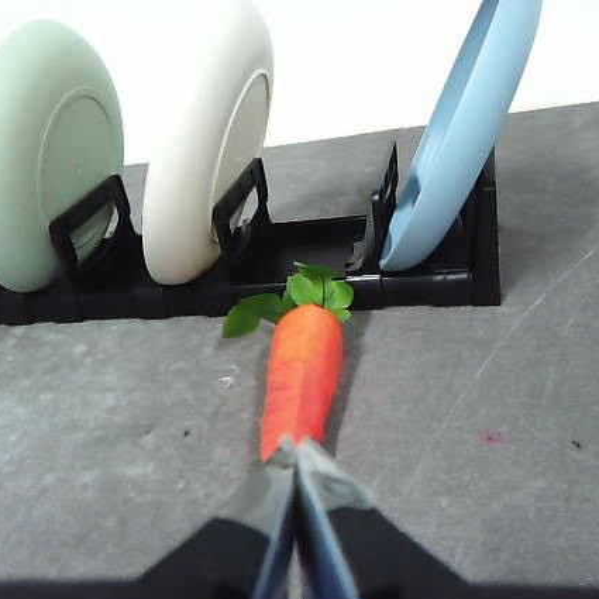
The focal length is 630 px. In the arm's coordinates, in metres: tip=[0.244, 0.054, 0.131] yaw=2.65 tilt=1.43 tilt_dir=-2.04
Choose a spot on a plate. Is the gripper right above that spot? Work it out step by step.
Plate: at (42, 134)
Going straight down, the gripper lands: below the picture
Offset right in the picture ≈ -0.166 m
Offset up in the picture ≈ 0.324 m
Picture right, in the arm's axes = (cos(yaw), sin(yaw)) = (cos(2.65), sin(2.65)) = (-0.882, 0.472)
Picture up, in the arm's axes = (-sin(yaw), cos(yaw)) = (-0.472, -0.882)
Move = offset right · picture right + offset up · picture up = -0.166 · (-0.882, 0.472) + 0.324 · (-0.472, -0.882) = (-0.007, -0.364) m
New position = tip + move = (0.244, 0.054) + (-0.007, -0.364) = (0.237, -0.310) m
Length of the move = √((-0.007)² + (-0.364)²) = 0.364 m
Lined up (within 0.02 m)? 0.364 ≥ 0.02, so no
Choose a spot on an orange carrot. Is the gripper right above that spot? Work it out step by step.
Orange carrot: at (306, 346)
Going straight down, the gripper lands: below the picture
Offset right in the picture ≈ -0.008 m
Offset up in the picture ≈ 0.186 m
Picture right, in the arm's axes = (cos(yaw), sin(yaw)) = (cos(2.65), sin(2.65)) = (-0.882, 0.472)
Picture up, in the arm's axes = (-sin(yaw), cos(yaw)) = (-0.472, -0.882)
Move = offset right · picture right + offset up · picture up = -0.008 · (-0.882, 0.472) + 0.186 · (-0.472, -0.882) = (-0.081, -0.168) m
New position = tip + move = (0.244, 0.054) + (-0.081, -0.168) = (0.163, -0.114) m
Length of the move = √((-0.081)² + (-0.168)²) = 0.187 m
Lined up (within 0.02 m)? 0.187 ≥ 0.02, so no
